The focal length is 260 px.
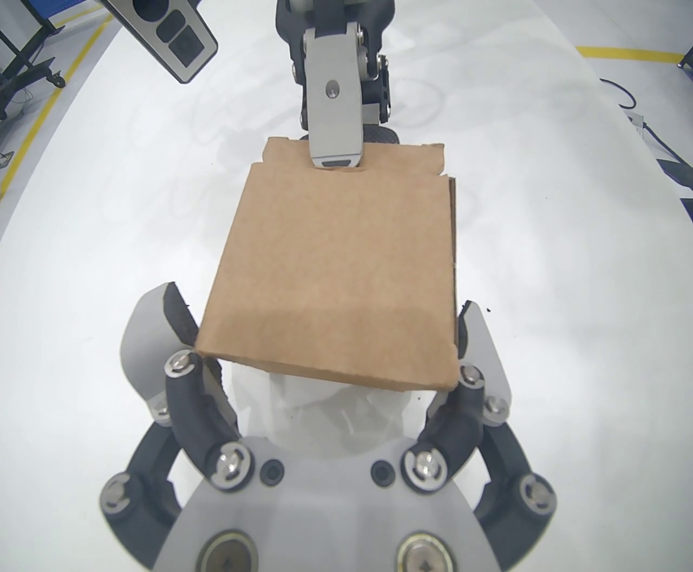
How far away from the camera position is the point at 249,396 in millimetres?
150

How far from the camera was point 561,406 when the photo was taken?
0.443 ft

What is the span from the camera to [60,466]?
14.1 cm

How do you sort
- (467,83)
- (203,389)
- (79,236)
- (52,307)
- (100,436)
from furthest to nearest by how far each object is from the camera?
1. (467,83)
2. (79,236)
3. (52,307)
4. (100,436)
5. (203,389)

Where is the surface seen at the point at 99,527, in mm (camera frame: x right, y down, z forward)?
(-130, 133, 127)

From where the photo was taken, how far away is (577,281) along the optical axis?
16.0 centimetres

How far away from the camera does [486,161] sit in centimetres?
20.1

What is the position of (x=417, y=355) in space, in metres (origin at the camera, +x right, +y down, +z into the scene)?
(0.025, 0.019, 0.074)

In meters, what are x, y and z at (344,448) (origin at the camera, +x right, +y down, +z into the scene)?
(0.007, 0.084, 0.136)

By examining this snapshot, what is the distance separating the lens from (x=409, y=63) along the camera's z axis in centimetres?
25.5

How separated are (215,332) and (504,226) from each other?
7.73 inches

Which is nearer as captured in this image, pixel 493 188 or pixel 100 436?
pixel 100 436

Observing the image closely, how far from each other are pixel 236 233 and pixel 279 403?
3.97 inches

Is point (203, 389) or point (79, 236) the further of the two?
point (79, 236)

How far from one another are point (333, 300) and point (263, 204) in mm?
47

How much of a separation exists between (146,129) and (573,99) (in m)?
0.42

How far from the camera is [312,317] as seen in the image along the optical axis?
0.257 ft

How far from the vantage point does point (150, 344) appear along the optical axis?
0.264 feet

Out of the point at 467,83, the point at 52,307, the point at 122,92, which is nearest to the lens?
the point at 52,307

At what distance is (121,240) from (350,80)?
209 mm

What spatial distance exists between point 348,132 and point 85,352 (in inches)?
8.45

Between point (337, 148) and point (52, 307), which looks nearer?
point (337, 148)

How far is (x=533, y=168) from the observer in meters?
0.20
